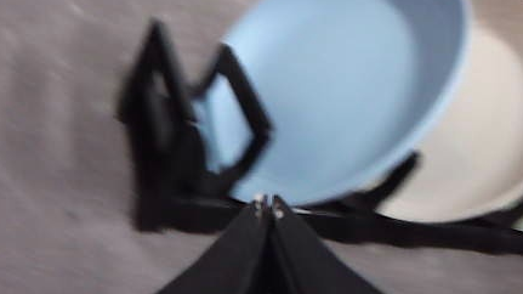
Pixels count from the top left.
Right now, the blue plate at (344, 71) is 26 centimeters from the gripper tips.
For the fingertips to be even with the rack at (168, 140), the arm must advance 16 centimeters.
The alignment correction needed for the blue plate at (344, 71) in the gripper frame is 5 centimeters to the right and 4 centimeters down.
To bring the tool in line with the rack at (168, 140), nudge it left.
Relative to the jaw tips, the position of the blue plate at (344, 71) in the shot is higher.
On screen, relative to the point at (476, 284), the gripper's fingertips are higher.
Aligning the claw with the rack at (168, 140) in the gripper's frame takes 5 centimeters to the left and 5 centimeters down.
